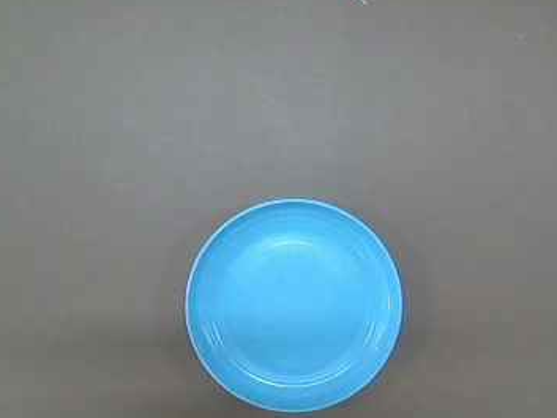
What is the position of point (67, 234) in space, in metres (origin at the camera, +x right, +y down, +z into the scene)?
(-0.197, 0.024, 0.573)

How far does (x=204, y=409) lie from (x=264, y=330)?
98 millimetres

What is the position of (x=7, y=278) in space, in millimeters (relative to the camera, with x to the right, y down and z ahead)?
(-254, 66, 572)

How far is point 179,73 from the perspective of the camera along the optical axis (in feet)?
1.881

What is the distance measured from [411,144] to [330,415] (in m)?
0.272

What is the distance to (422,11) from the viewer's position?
577 millimetres

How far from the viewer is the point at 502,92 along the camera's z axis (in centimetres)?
58.0

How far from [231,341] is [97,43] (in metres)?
0.299

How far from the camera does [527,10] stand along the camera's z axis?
22.81 inches

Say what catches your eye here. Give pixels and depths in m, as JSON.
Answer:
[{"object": "blue plate", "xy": [295, 303], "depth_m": 0.573}]

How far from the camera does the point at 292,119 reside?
1.891 feet

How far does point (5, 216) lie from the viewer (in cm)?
57.2

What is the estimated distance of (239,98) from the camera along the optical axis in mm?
575

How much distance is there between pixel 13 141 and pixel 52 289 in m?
0.141

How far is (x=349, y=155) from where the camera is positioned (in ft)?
1.896
